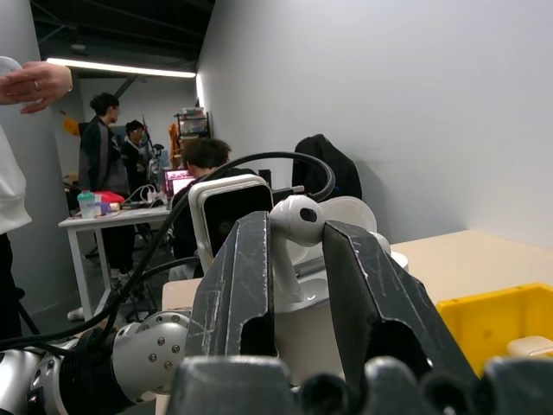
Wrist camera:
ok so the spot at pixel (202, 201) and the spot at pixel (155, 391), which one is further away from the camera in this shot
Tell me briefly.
It's the spot at pixel (155, 391).
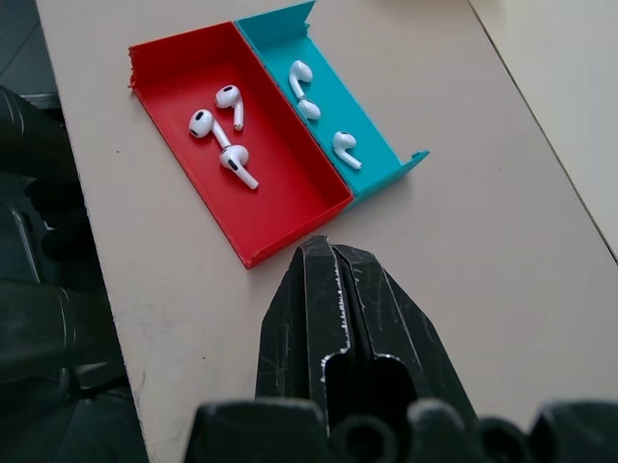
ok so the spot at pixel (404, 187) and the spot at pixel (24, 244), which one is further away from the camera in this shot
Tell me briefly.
It's the spot at pixel (24, 244).
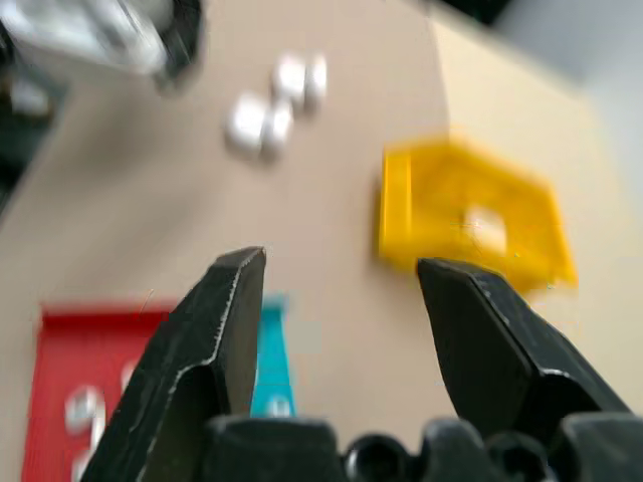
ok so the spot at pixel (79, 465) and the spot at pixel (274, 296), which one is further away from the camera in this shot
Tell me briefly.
It's the spot at pixel (274, 296).
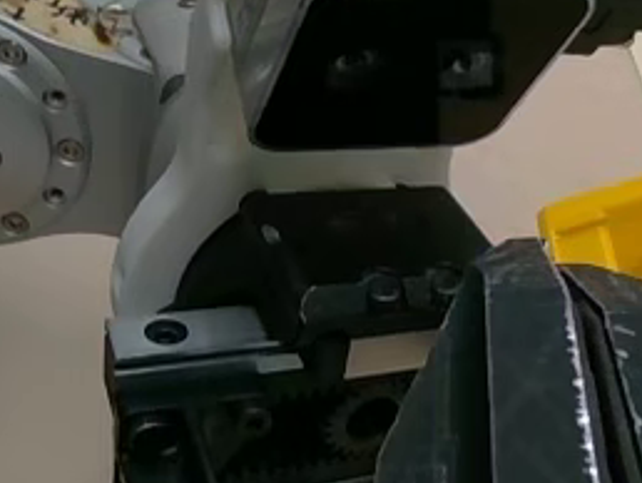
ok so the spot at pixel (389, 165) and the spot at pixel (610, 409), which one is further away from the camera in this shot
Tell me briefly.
It's the spot at pixel (389, 165).
